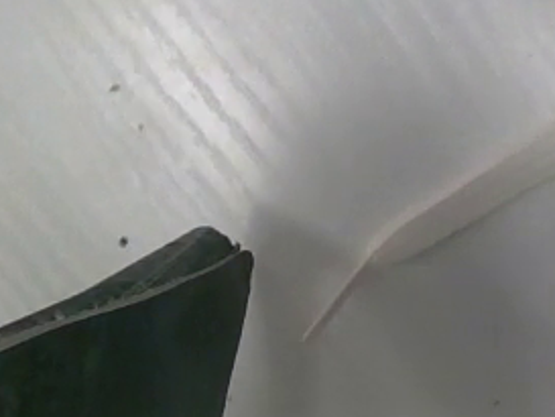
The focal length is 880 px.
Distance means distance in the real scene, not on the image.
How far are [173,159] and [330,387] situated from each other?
0.052 m

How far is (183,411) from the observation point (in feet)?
0.396

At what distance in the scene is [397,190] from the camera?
16.1 centimetres

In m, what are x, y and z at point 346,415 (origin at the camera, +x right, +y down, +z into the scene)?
(0.014, 0.039, 0.169)

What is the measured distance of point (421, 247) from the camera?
0.161m

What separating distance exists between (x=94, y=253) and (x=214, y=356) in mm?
49

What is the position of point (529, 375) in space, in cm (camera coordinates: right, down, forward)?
(4.7, 3.1, 16.0)

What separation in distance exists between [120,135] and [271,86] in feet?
0.097

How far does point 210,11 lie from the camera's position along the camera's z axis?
0.541ft

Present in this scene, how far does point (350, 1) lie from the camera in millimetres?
159

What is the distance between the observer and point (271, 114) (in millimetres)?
165

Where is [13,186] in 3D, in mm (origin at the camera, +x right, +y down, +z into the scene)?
(-48, -5, 177)

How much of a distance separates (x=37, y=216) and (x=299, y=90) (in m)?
0.055

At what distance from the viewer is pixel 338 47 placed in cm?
16.1

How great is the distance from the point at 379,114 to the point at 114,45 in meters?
0.051

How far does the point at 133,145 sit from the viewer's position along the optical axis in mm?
171

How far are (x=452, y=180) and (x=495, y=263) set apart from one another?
1.7 cm

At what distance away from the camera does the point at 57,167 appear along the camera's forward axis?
17.5 centimetres
